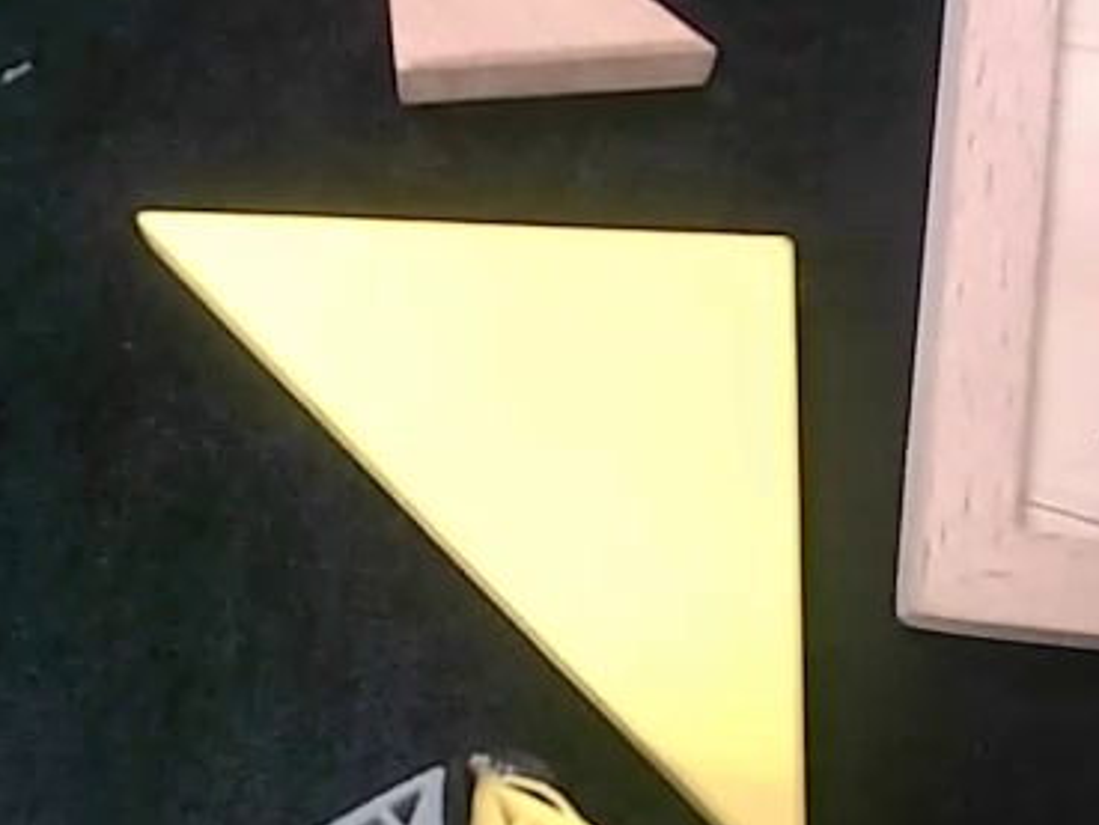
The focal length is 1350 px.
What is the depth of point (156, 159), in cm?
14.5
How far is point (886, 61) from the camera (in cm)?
14.8
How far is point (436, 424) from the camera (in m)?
0.142
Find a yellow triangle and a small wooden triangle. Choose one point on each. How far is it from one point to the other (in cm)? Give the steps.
Yellow triangle: at (561, 475), depth ≈ 14.1 cm
Small wooden triangle: at (516, 13), depth ≈ 14.8 cm
Offset in the image plane ≈ 5.1 cm
Depth offset = 14.8 − 14.1 = 0.7 cm
Total distance = √(offset in the image plane² + depth offset²) = √(5.1² + 0.7²) = 5.1 cm
